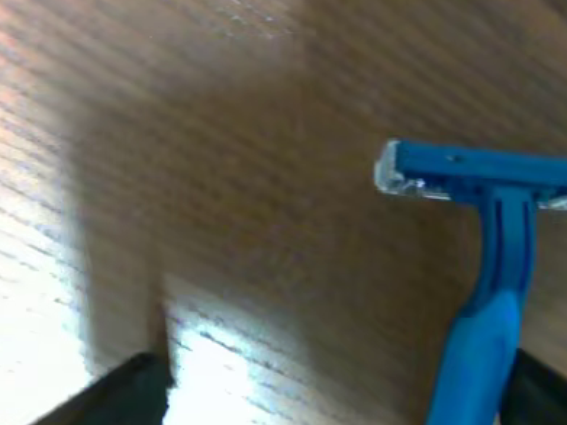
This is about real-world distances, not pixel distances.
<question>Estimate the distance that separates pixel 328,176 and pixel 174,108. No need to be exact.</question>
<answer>31 millimeters</answer>
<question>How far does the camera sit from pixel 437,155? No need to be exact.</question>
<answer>84 millimeters</answer>
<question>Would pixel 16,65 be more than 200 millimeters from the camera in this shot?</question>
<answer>no</answer>
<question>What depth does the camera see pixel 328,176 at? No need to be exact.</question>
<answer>89 millimeters</answer>
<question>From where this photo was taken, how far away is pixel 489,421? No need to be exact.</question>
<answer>84 millimeters</answer>
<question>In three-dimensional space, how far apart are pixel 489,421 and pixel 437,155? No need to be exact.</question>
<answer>50 millimeters</answer>
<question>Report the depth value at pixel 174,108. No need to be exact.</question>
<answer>86 millimeters</answer>
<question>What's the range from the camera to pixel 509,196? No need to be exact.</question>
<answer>82 millimeters</answer>
